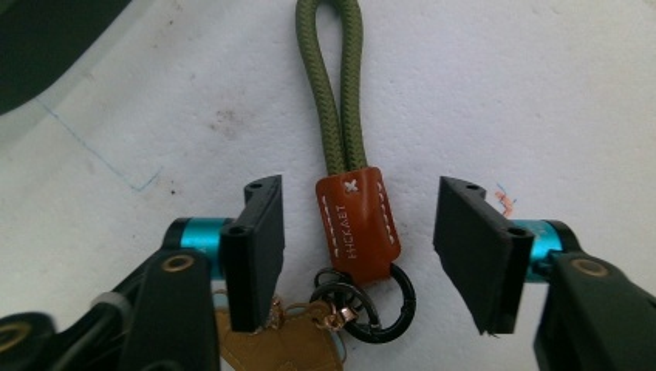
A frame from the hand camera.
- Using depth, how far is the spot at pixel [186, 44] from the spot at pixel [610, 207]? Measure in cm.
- Measured point to point, the spot at pixel [186, 44] and the spot at pixel [610, 207] are 17.0 centimeters apart.
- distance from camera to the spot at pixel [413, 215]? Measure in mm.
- The spot at pixel [413, 215] appears at a camera distance of 125 millimeters.
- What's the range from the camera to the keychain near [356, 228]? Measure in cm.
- The keychain near [356, 228] sits 11.2 centimeters from the camera.
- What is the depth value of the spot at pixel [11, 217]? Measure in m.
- Looking through the camera, the spot at pixel [11, 217] is about 0.124 meters away.
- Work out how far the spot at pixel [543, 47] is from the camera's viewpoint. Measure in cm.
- The spot at pixel [543, 47] is at a depth of 12.4 centimeters.
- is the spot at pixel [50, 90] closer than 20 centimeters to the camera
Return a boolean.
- True
